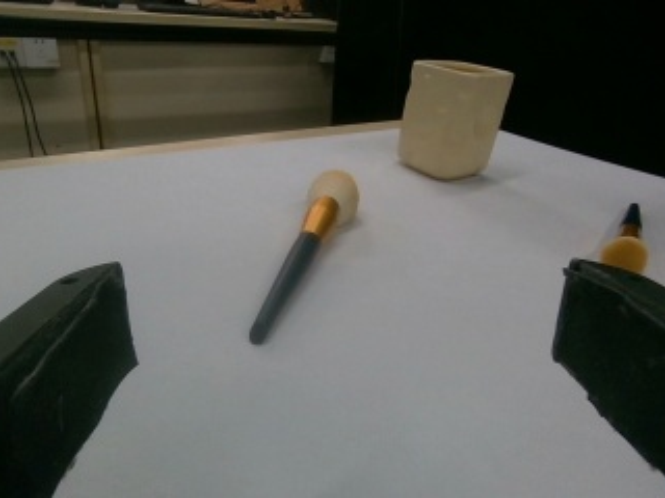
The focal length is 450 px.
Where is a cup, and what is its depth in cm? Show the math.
Pixel: (458, 96)
Opposite edges: (403, 110), (497, 129)
Span in the image = sqrt((497 - 403)**2 + (129 - 110)**2) = 96 px
Real span ~ 9.7 cm
Distance from the camera = focal length * real span / span in the image = 450 * 9.7 / 96 = 45.5 cm
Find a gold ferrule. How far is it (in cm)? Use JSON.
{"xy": [321, 218], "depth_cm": 31.6}
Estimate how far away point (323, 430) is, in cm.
19.0
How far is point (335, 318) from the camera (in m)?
0.256
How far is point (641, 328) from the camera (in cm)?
6.9
